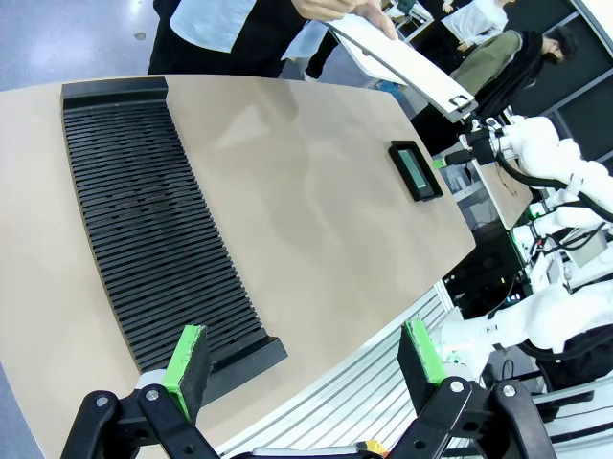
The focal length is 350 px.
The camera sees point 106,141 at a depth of 42.8 cm.
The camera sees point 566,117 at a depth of 325.3 cm.
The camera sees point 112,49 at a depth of 150.0 cm.
